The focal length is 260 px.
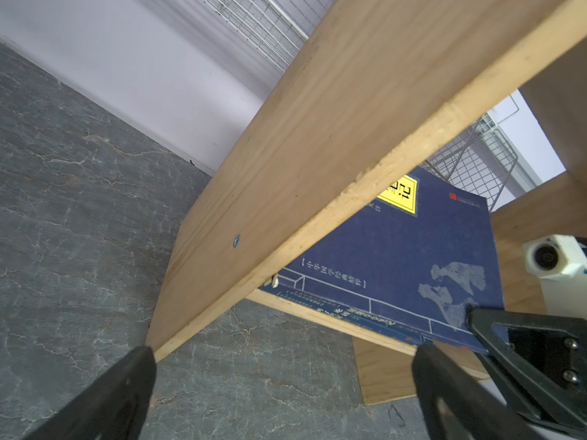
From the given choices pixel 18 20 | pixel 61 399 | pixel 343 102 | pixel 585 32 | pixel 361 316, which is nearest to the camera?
pixel 585 32

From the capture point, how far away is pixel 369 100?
129 mm

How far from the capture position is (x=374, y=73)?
0.14 m

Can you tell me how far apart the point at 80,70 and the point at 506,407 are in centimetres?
60.3

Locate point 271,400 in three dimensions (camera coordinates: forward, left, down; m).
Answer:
(0.369, 0.032, 0.234)

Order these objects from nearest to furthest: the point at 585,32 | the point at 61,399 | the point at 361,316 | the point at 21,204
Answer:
the point at 585,32, the point at 361,316, the point at 61,399, the point at 21,204

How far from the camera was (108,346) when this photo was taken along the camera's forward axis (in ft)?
0.91

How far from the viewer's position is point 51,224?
0.973 ft

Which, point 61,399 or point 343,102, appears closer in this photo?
point 343,102

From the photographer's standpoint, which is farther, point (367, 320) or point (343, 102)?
point (367, 320)

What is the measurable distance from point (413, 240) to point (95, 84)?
0.54 meters

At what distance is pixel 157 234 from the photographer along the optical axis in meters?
0.38

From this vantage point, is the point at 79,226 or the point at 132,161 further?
the point at 132,161

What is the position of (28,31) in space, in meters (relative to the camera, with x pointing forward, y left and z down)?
(0.375, 0.412, -0.274)

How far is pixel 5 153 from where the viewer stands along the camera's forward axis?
29.9cm

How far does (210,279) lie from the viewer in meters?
0.21

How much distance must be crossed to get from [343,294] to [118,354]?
0.862ft

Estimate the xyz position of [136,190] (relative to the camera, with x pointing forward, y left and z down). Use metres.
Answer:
(0.393, 0.245, -0.044)

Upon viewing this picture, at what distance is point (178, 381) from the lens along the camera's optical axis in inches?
12.01

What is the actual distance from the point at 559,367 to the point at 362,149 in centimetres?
21.2

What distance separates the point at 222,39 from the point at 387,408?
2.205 feet

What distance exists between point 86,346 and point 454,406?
0.33 metres

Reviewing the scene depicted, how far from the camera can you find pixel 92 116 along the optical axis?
1.335 feet
